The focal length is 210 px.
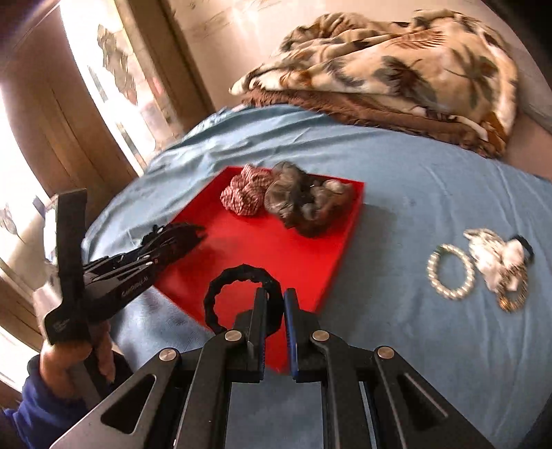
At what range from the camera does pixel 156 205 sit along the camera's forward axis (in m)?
0.410

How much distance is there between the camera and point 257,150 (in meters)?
0.426

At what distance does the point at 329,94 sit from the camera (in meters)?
0.451

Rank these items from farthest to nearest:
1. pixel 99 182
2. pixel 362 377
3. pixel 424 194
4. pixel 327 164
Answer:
1. pixel 99 182
2. pixel 327 164
3. pixel 424 194
4. pixel 362 377

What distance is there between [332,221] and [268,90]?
2.009 feet

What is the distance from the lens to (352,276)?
0.208 meters

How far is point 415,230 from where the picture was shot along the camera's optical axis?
0.722ft

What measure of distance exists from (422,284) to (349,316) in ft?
0.289

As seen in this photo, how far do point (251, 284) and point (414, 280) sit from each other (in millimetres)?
176

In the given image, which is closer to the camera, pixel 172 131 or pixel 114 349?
pixel 114 349

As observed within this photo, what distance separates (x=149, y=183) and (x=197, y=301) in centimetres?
42.9

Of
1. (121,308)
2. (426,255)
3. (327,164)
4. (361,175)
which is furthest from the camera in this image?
(327,164)

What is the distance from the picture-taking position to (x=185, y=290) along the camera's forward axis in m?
0.237

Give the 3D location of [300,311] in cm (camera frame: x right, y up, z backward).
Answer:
(1.3, -3.6, -9.8)

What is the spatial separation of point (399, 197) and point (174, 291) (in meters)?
0.330

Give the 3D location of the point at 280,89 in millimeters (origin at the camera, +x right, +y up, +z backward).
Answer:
(22, 441, -520)

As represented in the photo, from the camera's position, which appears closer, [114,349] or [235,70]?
[114,349]

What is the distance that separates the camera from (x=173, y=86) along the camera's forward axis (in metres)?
0.823

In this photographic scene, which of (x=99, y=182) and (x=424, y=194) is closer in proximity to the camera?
(x=424, y=194)

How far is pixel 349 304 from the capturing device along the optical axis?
18.9 centimetres

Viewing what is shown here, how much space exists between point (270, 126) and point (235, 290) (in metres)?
0.464

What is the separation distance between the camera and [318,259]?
0.745 ft

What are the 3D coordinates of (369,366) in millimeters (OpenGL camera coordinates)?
(37, -49, -64)
